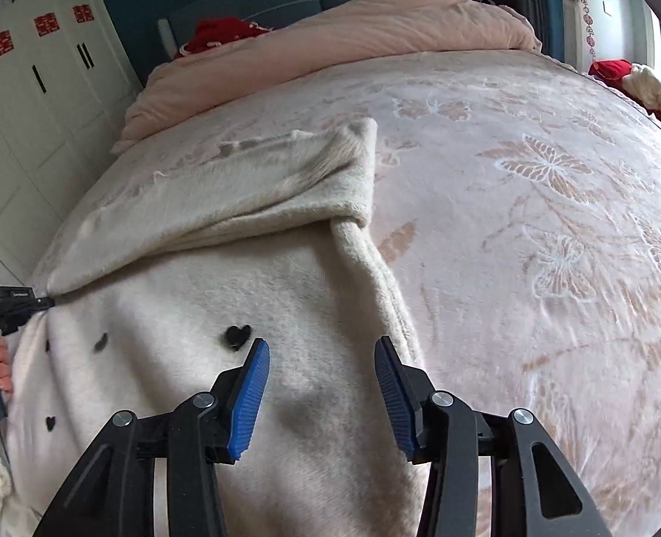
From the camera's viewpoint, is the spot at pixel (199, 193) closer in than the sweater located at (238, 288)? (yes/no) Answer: No.
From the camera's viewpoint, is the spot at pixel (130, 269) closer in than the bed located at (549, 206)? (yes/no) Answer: No.
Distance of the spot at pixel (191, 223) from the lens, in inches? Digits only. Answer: 9.1
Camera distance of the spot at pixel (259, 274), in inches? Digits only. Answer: 7.5
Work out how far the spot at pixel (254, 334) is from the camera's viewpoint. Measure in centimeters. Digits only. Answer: 16.4
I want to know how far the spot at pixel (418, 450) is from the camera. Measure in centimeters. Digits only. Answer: 6.3
